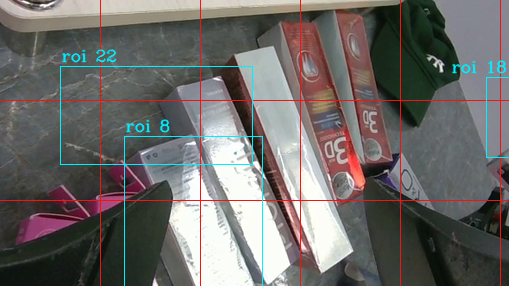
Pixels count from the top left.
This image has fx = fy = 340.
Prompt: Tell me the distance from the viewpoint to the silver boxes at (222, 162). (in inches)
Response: 10.4 inches

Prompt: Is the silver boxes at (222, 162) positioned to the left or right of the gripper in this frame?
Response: Left

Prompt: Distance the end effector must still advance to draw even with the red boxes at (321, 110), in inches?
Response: 6.9 inches

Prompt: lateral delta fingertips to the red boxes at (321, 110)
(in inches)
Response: 2.2 inches to the right

